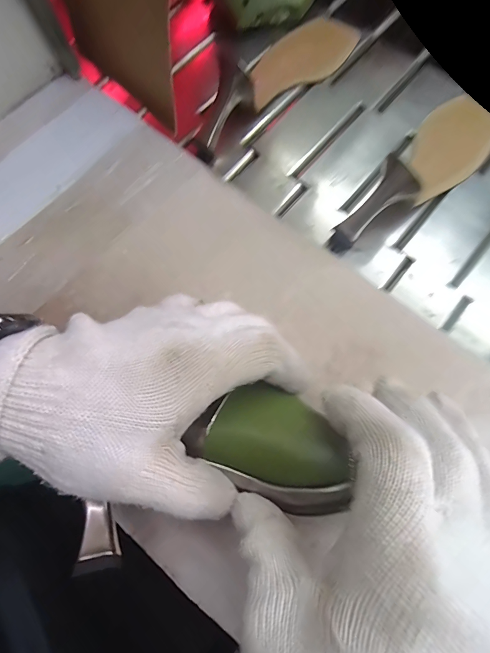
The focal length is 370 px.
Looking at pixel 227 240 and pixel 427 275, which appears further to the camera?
pixel 427 275

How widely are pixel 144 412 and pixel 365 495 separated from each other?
0.313ft

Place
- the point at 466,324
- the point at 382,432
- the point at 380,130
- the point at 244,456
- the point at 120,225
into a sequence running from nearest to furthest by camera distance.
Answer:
1. the point at 382,432
2. the point at 244,456
3. the point at 120,225
4. the point at 466,324
5. the point at 380,130

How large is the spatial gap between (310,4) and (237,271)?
37.6 cm

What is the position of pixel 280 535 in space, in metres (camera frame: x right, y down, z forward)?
(0.017, 0.098, 0.171)

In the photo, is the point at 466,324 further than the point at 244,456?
Yes

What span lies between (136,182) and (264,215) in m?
0.113

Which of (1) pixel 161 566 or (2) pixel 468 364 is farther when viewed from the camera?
(2) pixel 468 364

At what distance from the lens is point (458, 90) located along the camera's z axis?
41.4 centimetres

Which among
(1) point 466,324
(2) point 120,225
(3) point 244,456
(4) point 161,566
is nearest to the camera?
(3) point 244,456

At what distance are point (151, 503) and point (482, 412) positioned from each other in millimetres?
231

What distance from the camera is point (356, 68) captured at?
0.422 m

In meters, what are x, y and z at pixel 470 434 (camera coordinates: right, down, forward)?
(0.109, 0.052, 0.177)

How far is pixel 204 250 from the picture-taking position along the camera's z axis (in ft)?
0.974

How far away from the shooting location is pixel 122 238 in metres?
0.298

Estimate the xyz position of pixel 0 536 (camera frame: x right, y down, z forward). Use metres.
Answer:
(-0.222, 0.190, 0.331)

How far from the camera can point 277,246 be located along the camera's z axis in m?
0.297

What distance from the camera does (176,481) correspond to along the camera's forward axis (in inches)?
6.63

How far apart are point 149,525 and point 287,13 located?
1.772 feet

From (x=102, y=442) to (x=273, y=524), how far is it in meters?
0.089

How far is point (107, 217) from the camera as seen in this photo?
0.303 meters

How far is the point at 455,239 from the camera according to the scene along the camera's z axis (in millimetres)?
360

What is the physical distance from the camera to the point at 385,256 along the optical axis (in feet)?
1.164
